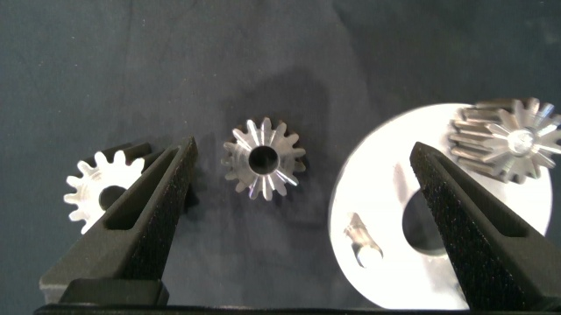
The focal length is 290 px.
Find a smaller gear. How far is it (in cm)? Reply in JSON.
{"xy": [261, 162], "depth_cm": 15.2}
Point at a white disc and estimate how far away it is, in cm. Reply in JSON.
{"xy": [409, 283], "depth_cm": 18.3}
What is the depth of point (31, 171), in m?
0.160
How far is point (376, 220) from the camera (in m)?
0.172
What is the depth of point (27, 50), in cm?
14.9
